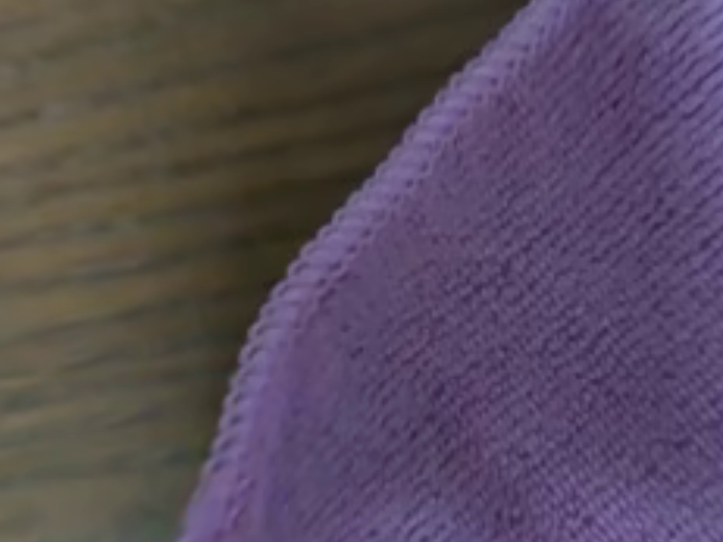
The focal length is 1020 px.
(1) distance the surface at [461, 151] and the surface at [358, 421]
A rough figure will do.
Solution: Around 4 centimeters.
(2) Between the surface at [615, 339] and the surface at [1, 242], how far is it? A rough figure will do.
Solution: Looks like 8 centimeters.
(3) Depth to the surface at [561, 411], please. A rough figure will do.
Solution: Close to 13 centimeters.
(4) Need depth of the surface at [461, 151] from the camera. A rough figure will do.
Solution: The camera is 13 centimeters from the surface at [461, 151].
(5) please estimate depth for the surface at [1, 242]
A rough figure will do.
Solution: I'd say 14 centimeters.
